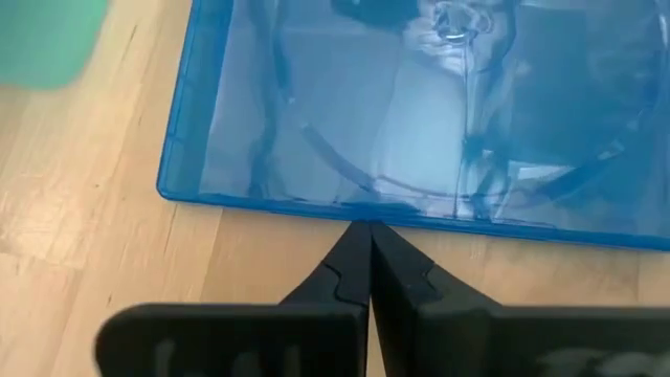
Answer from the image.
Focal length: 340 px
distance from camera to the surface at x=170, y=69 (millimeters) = 136
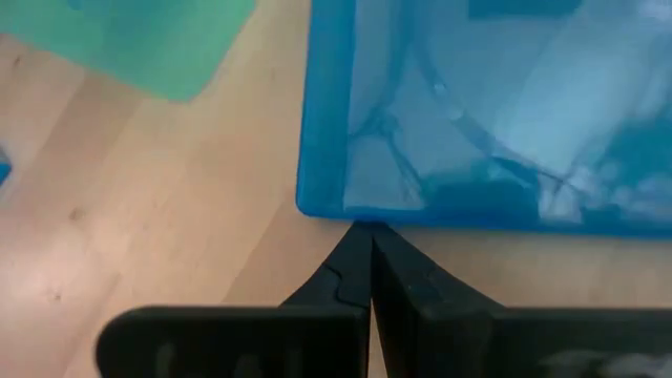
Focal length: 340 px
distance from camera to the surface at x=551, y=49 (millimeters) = 98
